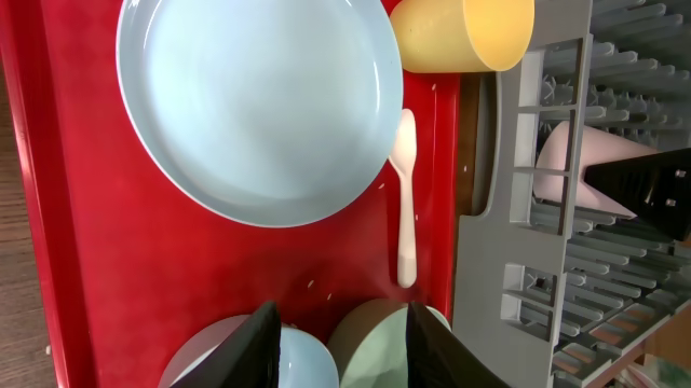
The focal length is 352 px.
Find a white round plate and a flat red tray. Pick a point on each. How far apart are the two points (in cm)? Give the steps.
White round plate: pixel (260, 103), depth ~ 22.8 cm
Flat red tray: pixel (76, 237), depth ~ 18.6 cm
Difference across the image ~ 12.2 cm
Depth difference = 22.8 - 18.6 = 4.2 cm
Distance = sqrt(difference across the image**2 + depth difference**2) = sqrt(12.2**2 + 4.2**2) = 12.9 cm
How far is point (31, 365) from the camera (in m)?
0.185
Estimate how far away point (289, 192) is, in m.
0.247
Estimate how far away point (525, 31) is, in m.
0.239
